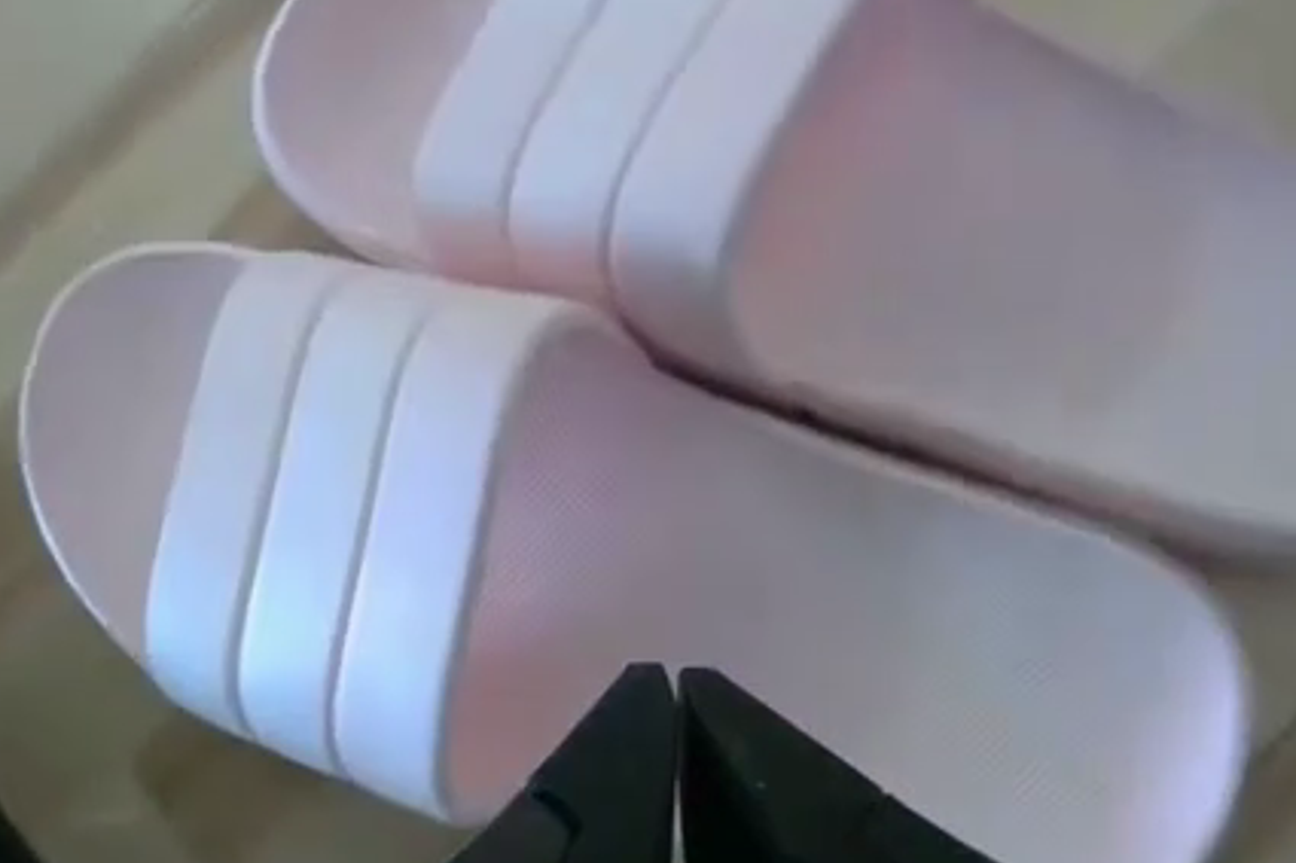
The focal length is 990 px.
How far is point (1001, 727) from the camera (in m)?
0.19
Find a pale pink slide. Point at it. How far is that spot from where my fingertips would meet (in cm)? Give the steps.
Where the fingertips would meet: pixel (673, 707), depth ≈ 11.0 cm
Pale pink slide: pixel (400, 510), depth ≈ 17.0 cm
Ahead = object depth − fingertip depth = 17.0 − 11.0 = 6.0 cm
Right of the fingertips ≈ -4.1 cm
Down from the fingertips ≈ -2.3 cm
Straight-line distance = √(ahead² + right² + down²) = √(6.0² + (-4.1)² + (-2.3)²) = 7.6 cm
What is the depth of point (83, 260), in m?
0.24
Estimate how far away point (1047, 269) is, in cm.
20.4
